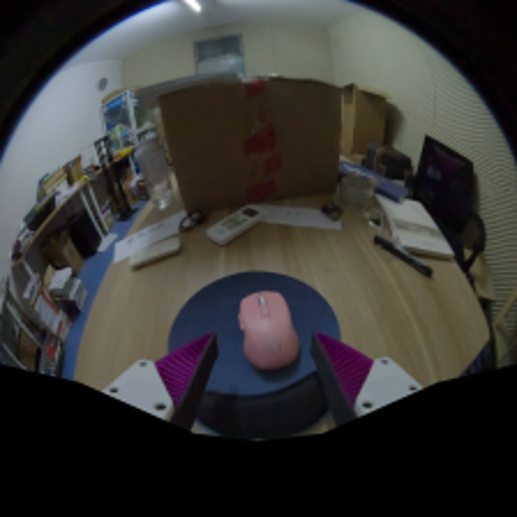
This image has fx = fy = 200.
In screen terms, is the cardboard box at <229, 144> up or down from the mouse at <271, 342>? Up.
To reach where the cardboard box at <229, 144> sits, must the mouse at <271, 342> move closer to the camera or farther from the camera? Farther.
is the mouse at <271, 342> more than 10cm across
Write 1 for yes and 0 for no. 0
